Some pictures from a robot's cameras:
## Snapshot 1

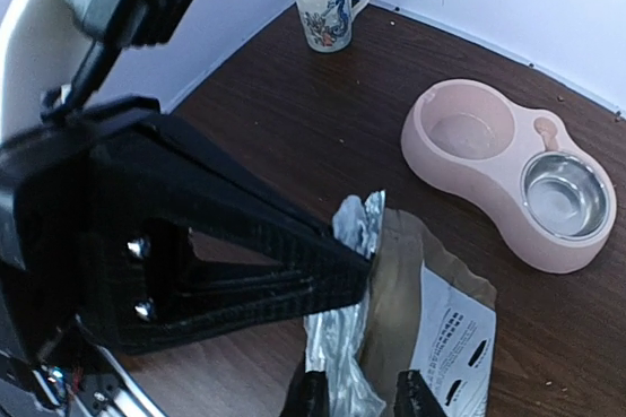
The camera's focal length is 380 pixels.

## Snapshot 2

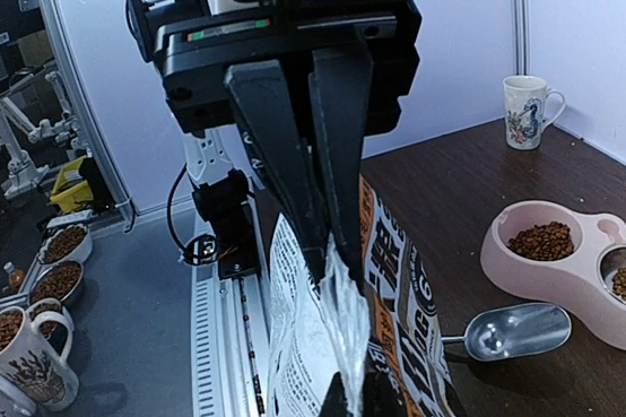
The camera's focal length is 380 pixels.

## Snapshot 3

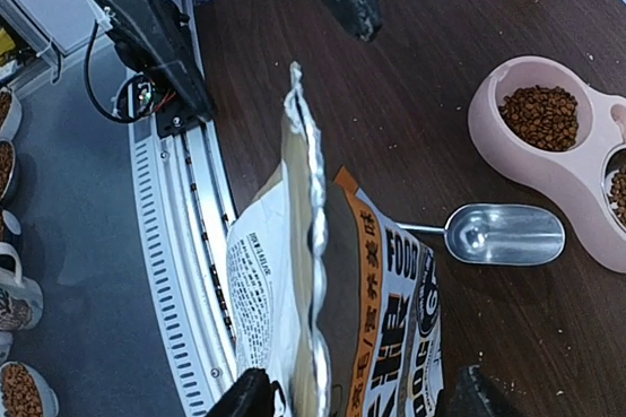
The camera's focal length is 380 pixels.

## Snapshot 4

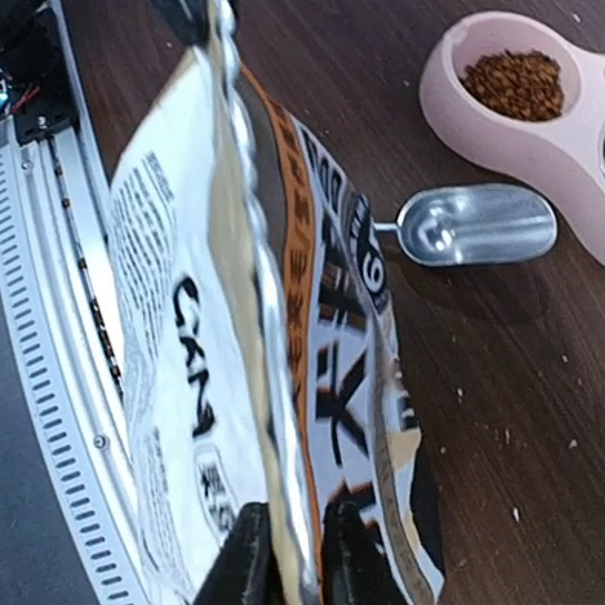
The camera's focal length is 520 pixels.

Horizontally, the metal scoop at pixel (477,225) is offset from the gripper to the right.
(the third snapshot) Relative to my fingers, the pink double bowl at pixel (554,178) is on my right.
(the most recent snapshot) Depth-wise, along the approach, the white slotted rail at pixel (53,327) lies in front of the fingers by 10.9 inches.
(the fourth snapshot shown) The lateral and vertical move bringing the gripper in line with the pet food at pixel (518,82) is 8.0 inches right and 2.0 inches up.
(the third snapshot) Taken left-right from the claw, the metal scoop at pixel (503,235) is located 5.5 inches right.
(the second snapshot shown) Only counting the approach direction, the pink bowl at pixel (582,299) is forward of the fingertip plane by 9.4 inches.
